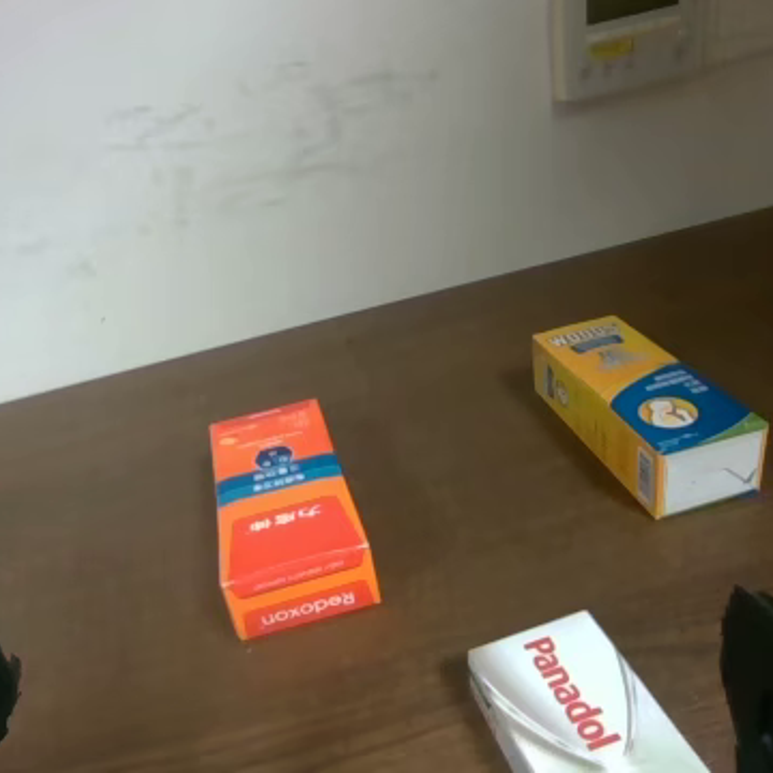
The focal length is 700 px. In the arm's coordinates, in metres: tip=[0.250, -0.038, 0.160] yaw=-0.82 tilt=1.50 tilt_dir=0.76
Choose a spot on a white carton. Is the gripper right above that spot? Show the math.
White carton: pixel (567, 705)
Spot straight below the gripper: below the picture
Gap right in the picture ≈ 0.055 m
Gap up in the picture ≈ 0.092 m
Picture right, in the arm's axes = (cos(yaw), sin(yaw)) = (cos(-0.82), sin(-0.82)) = (0.682, -0.731)
Picture up, in the arm's axes = (-sin(yaw), cos(yaw)) = (0.731, 0.682)
Move = gap right × picture right + gap up × picture up = 0.055 × (0.682, -0.731) + 0.092 × (0.731, 0.682) = (0.105, 0.023) m
New position = tip + move = (0.250, -0.038) + (0.105, 0.023) = (0.355, -0.015) m
Length of the move = √(0.105² + 0.023²) = 0.107 m
Lined up (within 0.02 m)? 0.107 ≥ 0.02, so no
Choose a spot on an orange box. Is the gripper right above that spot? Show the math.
Orange box: pixel (297, 576)
Spot straight below the gripper: below the picture
Gap right in the picture ≈ -0.044 m
Gap up in the picture ≈ 0.168 m
Picture right, in the arm's axes = (cos(yaw), sin(yaw)) = (cos(-0.82), sin(-0.82)) = (0.682, -0.731)
Picture up, in the arm's axes = (-sin(yaw), cos(yaw)) = (0.731, 0.682)
Move = gap right × picture right + gap up × picture up = -0.044 × (0.682, -0.731) + 0.168 × (0.731, 0.682) = (0.093, 0.147) m
New position = tip + move = (0.250, -0.038) + (0.093, 0.147) = (0.343, 0.109) m
Length of the move = √(0.093² + 0.147²) = 0.174 m
Lined up (within 0.02 m)? 0.174 ≥ 0.02, so no
